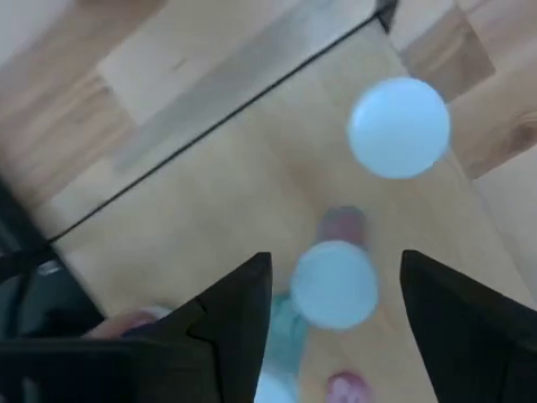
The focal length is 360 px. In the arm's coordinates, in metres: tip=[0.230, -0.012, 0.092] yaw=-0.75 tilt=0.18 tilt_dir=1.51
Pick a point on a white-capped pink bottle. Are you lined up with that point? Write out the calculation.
White-capped pink bottle: at (332, 281)
Spot straight below the gripper: (335, 268)
Offset right in the picture ≈ -0.001 m
Offset up in the picture ≈ -0.004 m
Picture right, in the arm's axes = (cos(yaw), sin(yaw)) = (cos(-0.75), sin(-0.75)) = (0.732, -0.682)
Picture up, in the arm's axes = (-sin(yaw), cos(yaw)) = (0.682, 0.732)
Move = offset right · picture right + offset up · picture up = -0.001 · (0.732, -0.682) + (-0.004) · (0.682, 0.732) = (-0.003, -0.002) m
Goal = tip + move = (0.230, -0.012) + (-0.003, -0.002) = (0.227, -0.014) m
Length of the move = √((-0.003)² + (-0.002)²) = 0.004 m
Lined up (within 0.02 m)? 0.004 < 0.02, so yes
